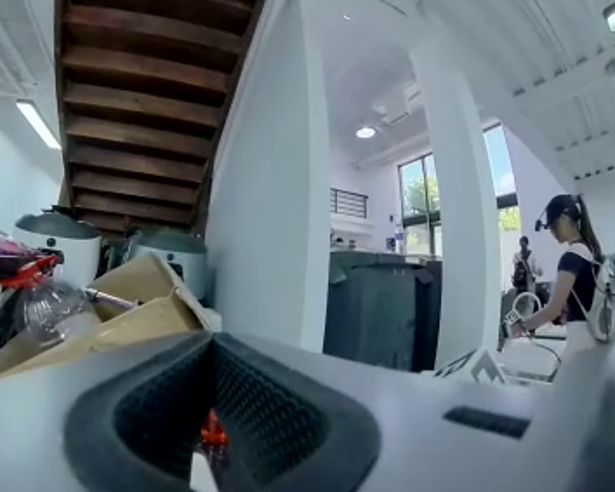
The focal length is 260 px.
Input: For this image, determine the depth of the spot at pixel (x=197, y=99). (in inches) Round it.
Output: Roughly 61 inches from the viewpoint.
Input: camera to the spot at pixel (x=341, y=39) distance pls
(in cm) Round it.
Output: 283 centimetres from the camera.
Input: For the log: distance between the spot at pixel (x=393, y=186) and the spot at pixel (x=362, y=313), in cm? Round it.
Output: ~599 centimetres
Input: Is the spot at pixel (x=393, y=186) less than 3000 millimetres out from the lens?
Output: no
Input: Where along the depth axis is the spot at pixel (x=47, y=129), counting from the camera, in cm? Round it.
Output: It's roughly 168 centimetres from the lens.
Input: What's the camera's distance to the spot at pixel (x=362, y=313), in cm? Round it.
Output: It's 112 centimetres away.
